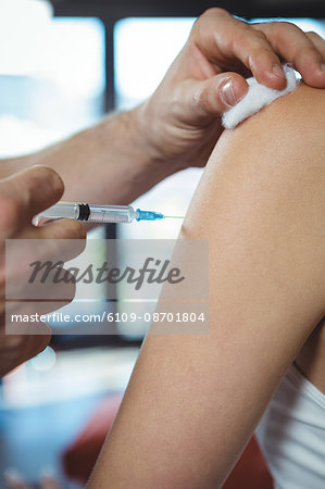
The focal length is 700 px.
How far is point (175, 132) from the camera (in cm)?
55.6
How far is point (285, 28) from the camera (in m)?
0.455
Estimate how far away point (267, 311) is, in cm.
38.7
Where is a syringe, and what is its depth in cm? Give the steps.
Location: (98, 213)
Edge pixels: (37, 214), (182, 217)
Span in pixels = sqrt((182 - 37)**2 + (217 - 214)**2) = 145 px
Real span ~ 10.5 cm
Depth = focal length * real span / span in pixels = 700 * 10.5 / 145 = 50.7 cm
